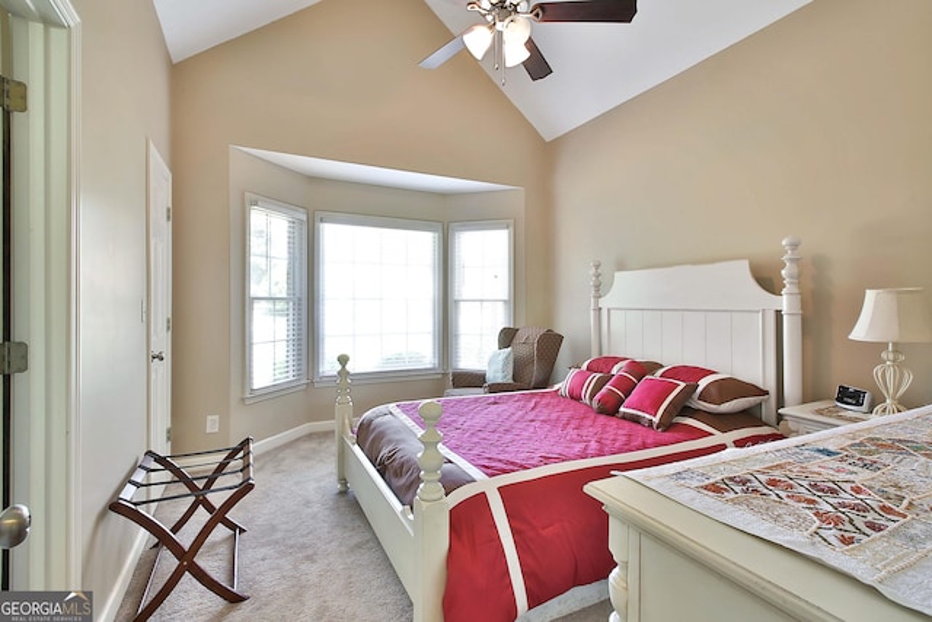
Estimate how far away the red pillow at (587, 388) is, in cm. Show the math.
Edges: (558, 392), (610, 375)
Actual span ≈ 37.5 cm
Apparent span = √((610 - 558)² + (392 - 375)²) = 55 px
Focal length ≈ 440 px
Depth = focal length · actual span / apparent span = 440 · 37.5 / 55 = 300.0 cm
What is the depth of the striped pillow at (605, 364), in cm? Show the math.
Edges: (585, 361), (629, 360)
Actual span ≈ 33.2 cm
Apparent span = √((629 - 585)² + (361 - 360)²) = 44 px
Depth = focal length · actual span / apparent span = 440 · 33.2 / 44 = 332.0 cm
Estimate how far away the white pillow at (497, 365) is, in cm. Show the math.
Edges: (499, 349), (499, 383)
Actual span ≈ 31.3 cm
Apparent span = 383 - 349 = 34 px
Depth = focal length · actual span / apparent span = 440 · 31.3 / 34 = 405.1 cm
